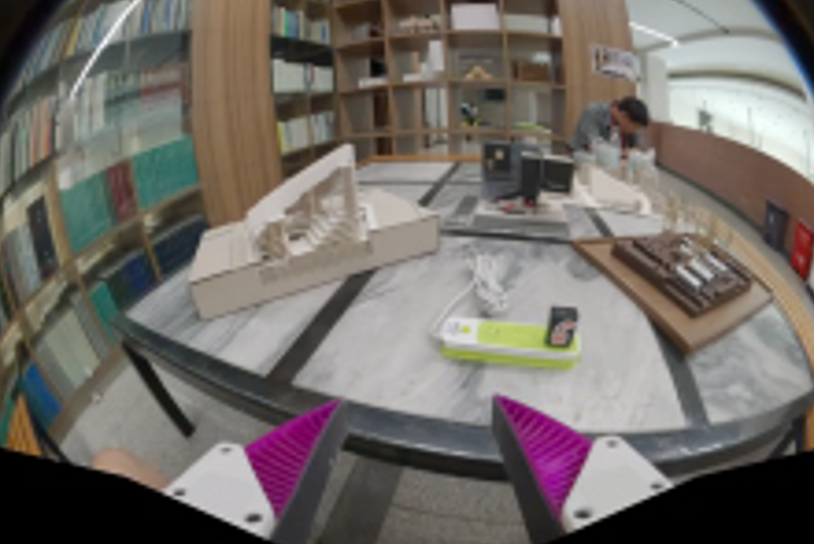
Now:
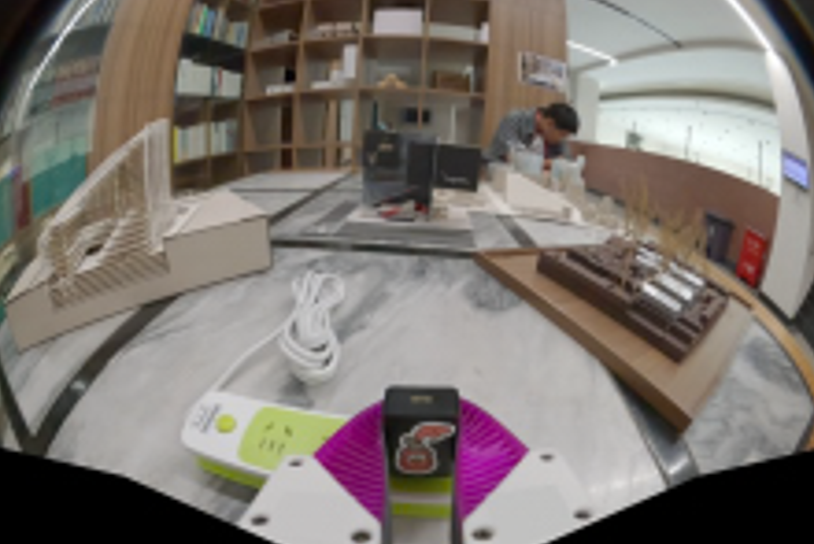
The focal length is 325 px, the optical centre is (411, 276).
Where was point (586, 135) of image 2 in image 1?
[660, 115]
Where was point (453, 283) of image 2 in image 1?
[559, 261]
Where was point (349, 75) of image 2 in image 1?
[438, 68]
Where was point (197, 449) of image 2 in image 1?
[454, 342]
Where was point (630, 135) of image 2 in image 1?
[701, 113]
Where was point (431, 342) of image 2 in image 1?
[550, 295]
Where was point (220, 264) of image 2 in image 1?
[406, 248]
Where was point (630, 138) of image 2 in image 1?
[701, 117]
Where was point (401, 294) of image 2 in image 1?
[529, 267]
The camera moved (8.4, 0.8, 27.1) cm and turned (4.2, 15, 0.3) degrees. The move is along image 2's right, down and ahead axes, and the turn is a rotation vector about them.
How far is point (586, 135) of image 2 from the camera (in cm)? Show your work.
Match in image 1: (660, 115)
Lens distortion: too large to triangulate
Estimated depth ≈ 598.8 cm
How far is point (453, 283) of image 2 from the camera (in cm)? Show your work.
Match in image 1: (559, 261)
Lens distortion: too large to triangulate
Estimated depth ≈ 47.1 cm
